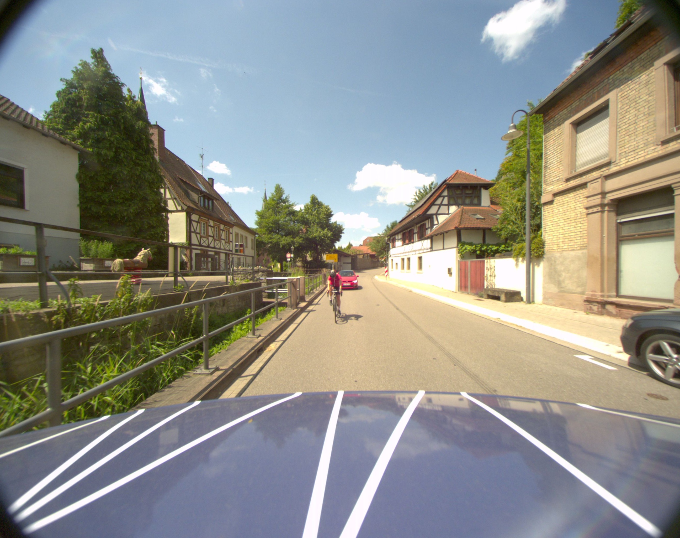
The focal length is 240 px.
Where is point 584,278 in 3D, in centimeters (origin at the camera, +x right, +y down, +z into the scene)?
(724, 21, 712)

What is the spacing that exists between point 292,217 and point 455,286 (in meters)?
32.7

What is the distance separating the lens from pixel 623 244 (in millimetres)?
6425

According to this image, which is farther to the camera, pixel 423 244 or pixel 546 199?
pixel 423 244

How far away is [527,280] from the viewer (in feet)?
29.1

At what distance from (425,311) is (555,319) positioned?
12.3ft

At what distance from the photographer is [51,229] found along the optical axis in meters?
11.2

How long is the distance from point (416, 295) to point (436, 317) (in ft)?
22.0

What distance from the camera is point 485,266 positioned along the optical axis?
38.4ft

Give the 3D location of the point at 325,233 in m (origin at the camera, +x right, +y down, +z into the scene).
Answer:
(-2.76, -6.59, 41.79)

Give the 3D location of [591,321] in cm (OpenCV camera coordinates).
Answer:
(707, 140, 676)

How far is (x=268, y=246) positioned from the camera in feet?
124

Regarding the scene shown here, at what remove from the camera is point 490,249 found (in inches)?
543

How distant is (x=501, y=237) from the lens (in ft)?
41.0

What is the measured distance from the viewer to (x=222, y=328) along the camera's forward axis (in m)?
6.10

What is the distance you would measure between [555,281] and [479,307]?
2.50m

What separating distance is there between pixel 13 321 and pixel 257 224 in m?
42.2

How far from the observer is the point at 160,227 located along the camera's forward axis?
52.7 ft

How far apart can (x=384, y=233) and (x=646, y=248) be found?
105ft

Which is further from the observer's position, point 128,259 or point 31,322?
point 128,259

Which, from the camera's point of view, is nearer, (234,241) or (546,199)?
(546,199)

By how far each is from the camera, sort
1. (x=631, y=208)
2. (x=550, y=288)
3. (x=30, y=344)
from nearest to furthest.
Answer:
1. (x=30, y=344)
2. (x=631, y=208)
3. (x=550, y=288)

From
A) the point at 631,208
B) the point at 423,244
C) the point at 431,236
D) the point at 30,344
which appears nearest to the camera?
the point at 30,344
